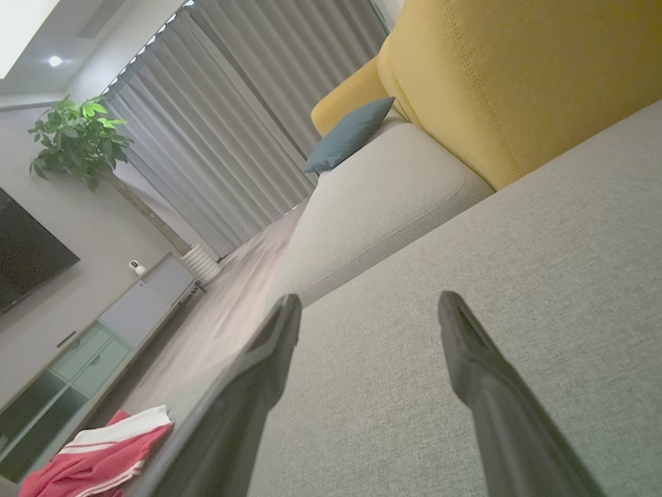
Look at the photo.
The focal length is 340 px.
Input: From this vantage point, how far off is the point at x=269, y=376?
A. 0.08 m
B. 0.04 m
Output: A
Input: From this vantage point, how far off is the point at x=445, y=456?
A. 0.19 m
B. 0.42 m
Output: A
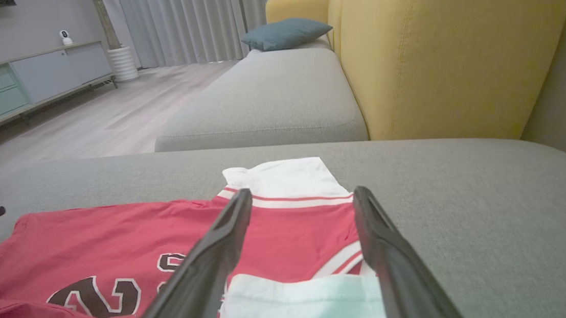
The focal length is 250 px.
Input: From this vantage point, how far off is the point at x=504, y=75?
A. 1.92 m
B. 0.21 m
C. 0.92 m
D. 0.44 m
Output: D
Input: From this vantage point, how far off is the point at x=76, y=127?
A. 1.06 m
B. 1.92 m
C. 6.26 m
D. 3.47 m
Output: B
